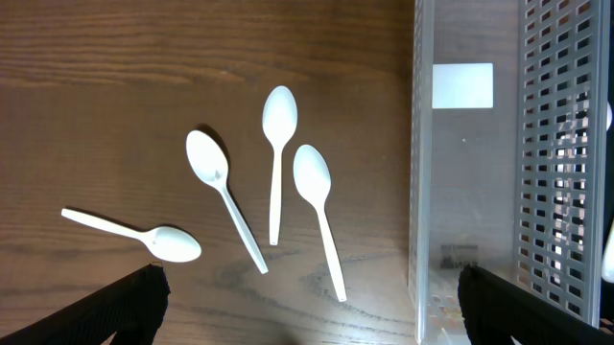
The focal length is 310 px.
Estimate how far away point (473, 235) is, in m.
0.314
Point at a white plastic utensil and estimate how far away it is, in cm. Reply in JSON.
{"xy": [205, 154], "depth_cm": 32.8}
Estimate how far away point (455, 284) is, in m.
0.316
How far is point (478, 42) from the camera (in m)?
0.312
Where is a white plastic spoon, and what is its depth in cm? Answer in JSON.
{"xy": [280, 114], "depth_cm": 32.7}
